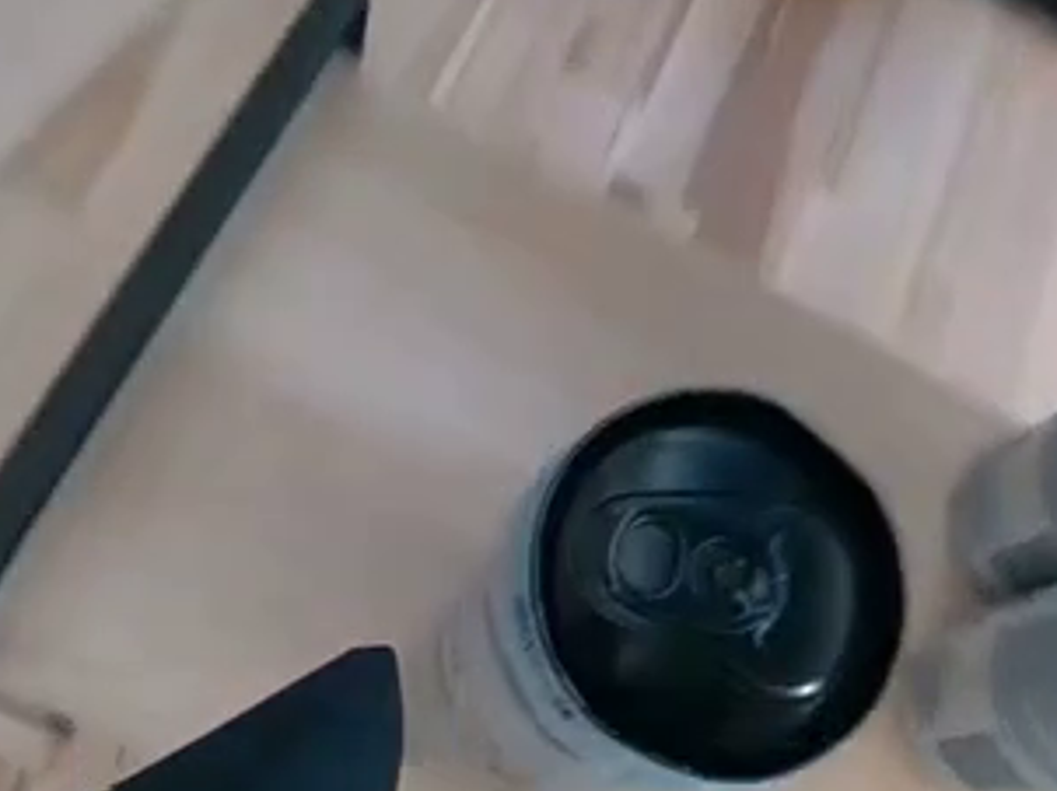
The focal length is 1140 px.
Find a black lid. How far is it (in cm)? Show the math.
Position in the image: (722, 575)
Edges: (719, 393), (719, 778)
Size in pixels = 778 - 393 = 385 px
Real size ≈ 5.3 cm
Distance from the camera = focal length * real size / size in pixels = 1140 * 5.3 / 385 = 15.7 cm
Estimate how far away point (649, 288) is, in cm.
34.2
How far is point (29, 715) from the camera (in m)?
0.27
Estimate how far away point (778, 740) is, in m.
0.15
